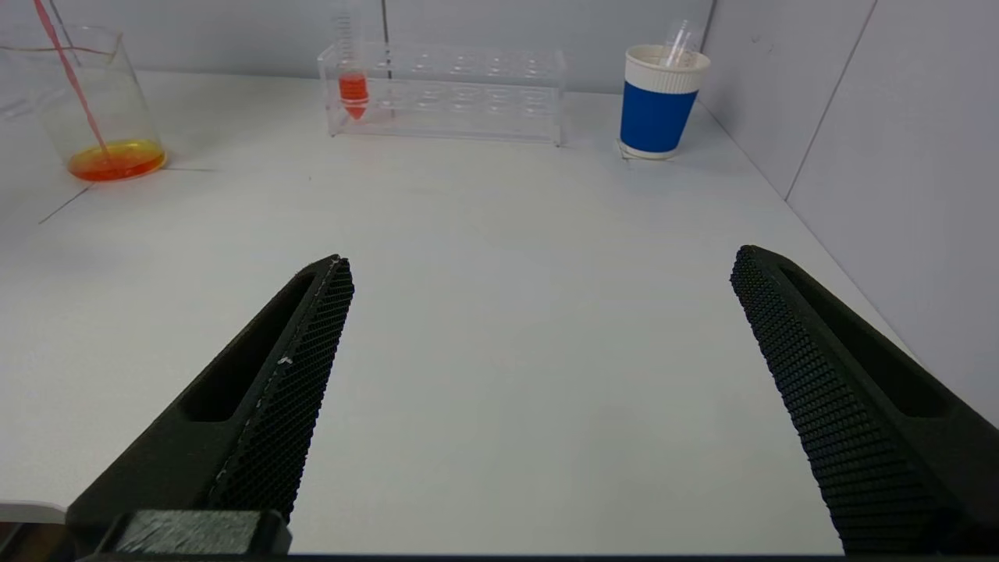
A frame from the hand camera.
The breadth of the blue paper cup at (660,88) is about 6.3 cm.
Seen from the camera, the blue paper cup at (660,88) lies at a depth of 45.3 cm.
